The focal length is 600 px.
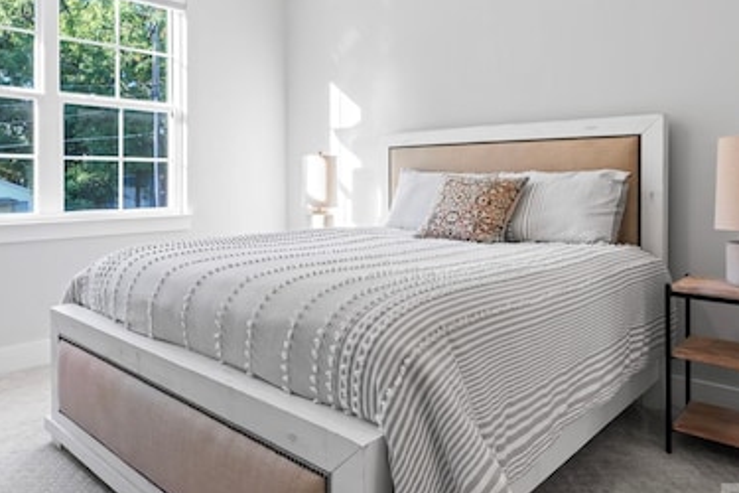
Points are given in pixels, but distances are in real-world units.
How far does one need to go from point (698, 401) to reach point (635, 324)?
0.82 meters

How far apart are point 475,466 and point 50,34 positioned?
329 centimetres

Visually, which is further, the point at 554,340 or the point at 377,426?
the point at 554,340

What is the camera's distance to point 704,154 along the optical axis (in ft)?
9.71

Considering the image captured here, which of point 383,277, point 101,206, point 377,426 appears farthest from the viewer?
point 101,206

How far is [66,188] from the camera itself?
135 inches

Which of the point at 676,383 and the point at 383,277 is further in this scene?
the point at 676,383

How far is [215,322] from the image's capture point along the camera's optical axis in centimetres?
167

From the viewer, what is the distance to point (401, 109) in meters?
4.04

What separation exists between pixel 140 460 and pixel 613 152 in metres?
2.51

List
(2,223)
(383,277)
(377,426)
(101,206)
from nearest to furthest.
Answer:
(377,426)
(383,277)
(2,223)
(101,206)

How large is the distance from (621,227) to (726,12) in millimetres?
1068

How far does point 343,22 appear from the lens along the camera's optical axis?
14.0 feet

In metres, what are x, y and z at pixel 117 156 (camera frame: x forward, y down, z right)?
(3.71, -0.59, -1.65)

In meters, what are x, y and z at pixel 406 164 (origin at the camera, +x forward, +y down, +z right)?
(3.90, -0.54, 0.23)

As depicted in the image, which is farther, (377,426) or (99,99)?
(99,99)

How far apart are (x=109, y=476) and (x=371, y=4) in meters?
3.36

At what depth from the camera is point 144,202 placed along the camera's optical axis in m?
3.92

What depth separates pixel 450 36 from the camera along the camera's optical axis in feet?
12.3

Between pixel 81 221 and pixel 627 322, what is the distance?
290 cm

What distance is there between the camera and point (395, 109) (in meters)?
4.07

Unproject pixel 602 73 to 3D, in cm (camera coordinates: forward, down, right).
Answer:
(321, -91, 119)

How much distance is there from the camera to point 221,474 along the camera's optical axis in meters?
1.55
